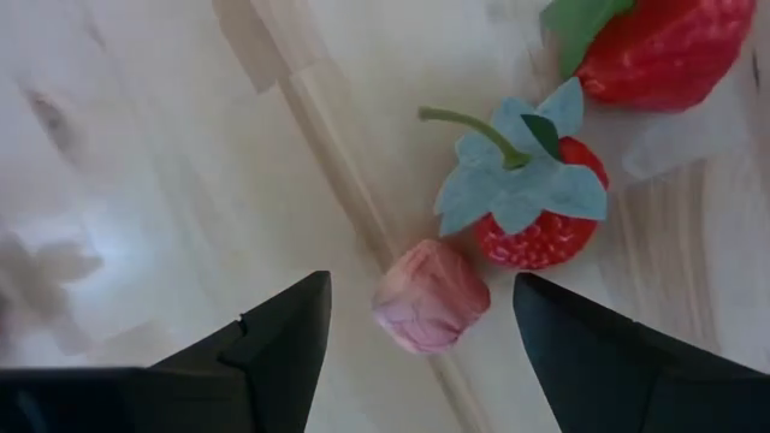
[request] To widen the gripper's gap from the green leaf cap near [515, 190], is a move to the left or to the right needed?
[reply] Left.
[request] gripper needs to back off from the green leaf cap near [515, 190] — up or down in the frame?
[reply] Down.
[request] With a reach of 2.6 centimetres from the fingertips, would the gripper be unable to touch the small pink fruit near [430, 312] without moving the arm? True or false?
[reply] False.
